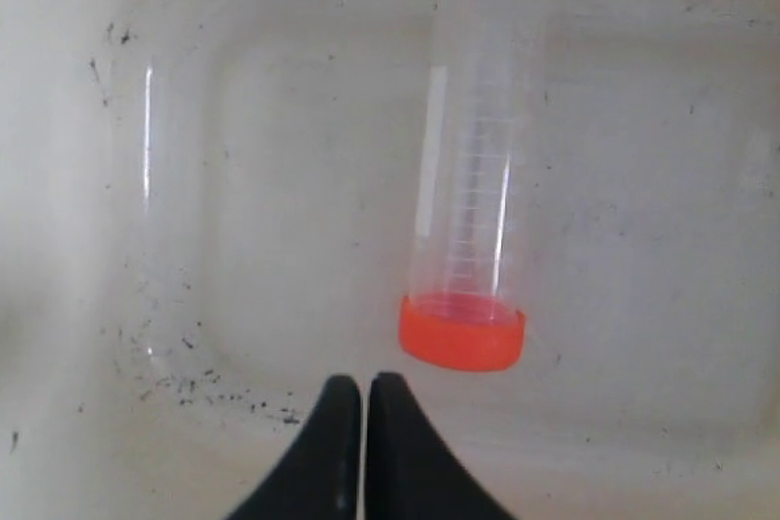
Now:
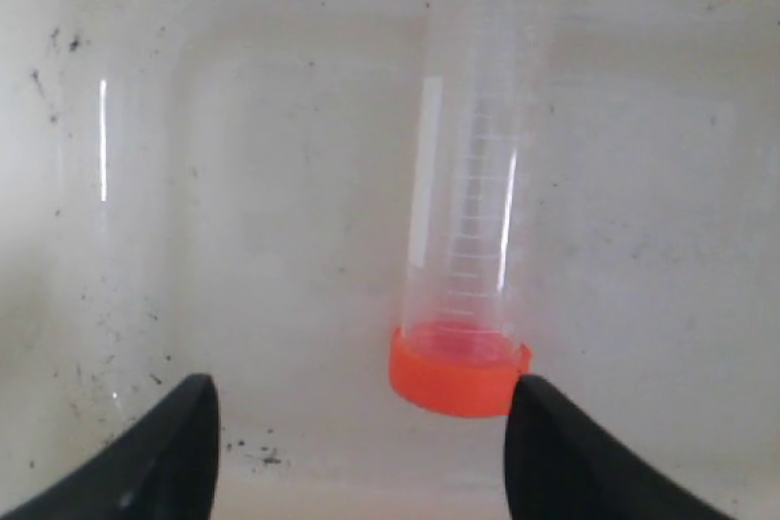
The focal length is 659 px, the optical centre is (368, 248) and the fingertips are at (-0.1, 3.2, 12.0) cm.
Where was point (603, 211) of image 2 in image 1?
[593, 190]
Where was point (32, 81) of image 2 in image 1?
[89, 69]
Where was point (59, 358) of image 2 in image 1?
[104, 321]
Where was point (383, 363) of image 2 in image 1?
[393, 325]
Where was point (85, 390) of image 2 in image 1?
[125, 351]
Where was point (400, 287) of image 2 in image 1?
[407, 256]
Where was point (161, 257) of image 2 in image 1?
[195, 232]
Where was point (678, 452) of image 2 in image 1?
[664, 416]
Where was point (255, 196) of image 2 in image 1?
[279, 177]
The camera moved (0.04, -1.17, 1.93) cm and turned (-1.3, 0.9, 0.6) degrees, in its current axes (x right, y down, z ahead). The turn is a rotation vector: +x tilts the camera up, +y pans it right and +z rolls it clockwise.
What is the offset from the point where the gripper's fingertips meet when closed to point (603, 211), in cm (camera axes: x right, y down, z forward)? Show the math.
Same point in image 1: (593, 190)
Lens distortion: small
Without the rotation = (593, 190) rotated by (1.3, -0.9, -0.6) degrees = (581, 173)
Parallax in y = 173 − 211 = -38 px
Pixels from centre = 173 − 248 = -75 px
Depth = (focal length × move down − pixels from centre × move ahead) / parallax = (659 × (-1.17) − (-75) × 1.93) / (-38) = (-771.03 − (-144.75)) / (-38) = -626.28 / (-38) = 16.5 cm
Right of the camera = (x − centre x) × depth / focal length = (603 − 368) × 16.5 / 659 = 5.9 cm
Down from the camera = (y − centre y) × depth / focal length = (211 − 248) × 16.5 / 659 = -0.9 cm
From the fingertips = (right, down, depth) − fingertips = (5.9, -0.9, 16.5) − (-0.1, 3.2, 12.0) = (6.0, -4.1, 4.5) cm
Would the fingertips close on that exact spot? no
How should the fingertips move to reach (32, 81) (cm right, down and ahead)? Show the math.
Same point in image 1: (89, 69)
Lens distortion: small
Without the rotation = (89, 69) rotated by (1.3, -0.9, -0.6) degrees = (73, 55)
Parallax in x = 73 − 32 = 41 px
Pixels from centre = 73 − 368 = -295 px
Depth = (focal length × move right − pixels from centre × move ahead) / parallax = (659 × 0.04 − (-295) × 1.93) / 41 = (26.36 − (-569.35)) / 41 = 595.71 / 41 = 14.5 cm
Right of the camera = (x − centre x) × depth / focal length = (32 − 368) × 14.5 / 659 = -7.4 cm
Down from the camera = (y − centre y) × depth / focal length = (81 − 248) × 14.5 / 659 = -3.7 cm
From the fingertips = (right, down, depth) − fingertips = (-7.4, -3.7, 14.5) − (-0.1, 3.2, 12.0) = (-7.3, -6.9, 2.5) cm
Would the fingertips close on that exact spot? no
